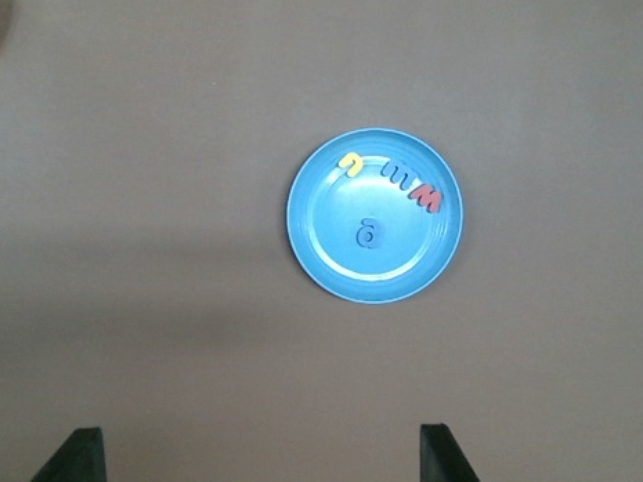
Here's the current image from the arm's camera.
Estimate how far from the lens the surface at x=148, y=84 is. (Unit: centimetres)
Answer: 60.2
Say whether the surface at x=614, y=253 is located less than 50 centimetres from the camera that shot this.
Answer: no
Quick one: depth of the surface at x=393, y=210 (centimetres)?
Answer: 62.5
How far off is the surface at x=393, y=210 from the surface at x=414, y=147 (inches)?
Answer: 3.0
